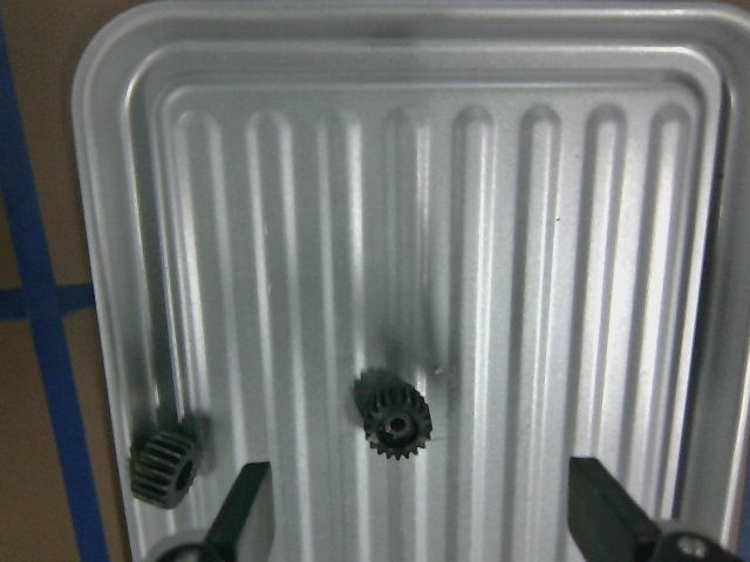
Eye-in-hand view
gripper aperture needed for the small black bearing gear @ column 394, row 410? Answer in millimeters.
A grasp on the small black bearing gear @ column 394, row 410 requires a jaw opening of about 20 millimeters.
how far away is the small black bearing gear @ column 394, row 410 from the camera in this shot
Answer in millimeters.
The distance from the camera to the small black bearing gear @ column 394, row 410 is 170 millimeters.
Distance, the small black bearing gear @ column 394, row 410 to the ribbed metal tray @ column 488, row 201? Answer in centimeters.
From the small black bearing gear @ column 394, row 410 to the ribbed metal tray @ column 488, row 201 it is 7.1 centimeters.
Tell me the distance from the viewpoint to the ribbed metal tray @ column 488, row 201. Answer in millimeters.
The range from the camera to the ribbed metal tray @ column 488, row 201 is 169 millimeters.
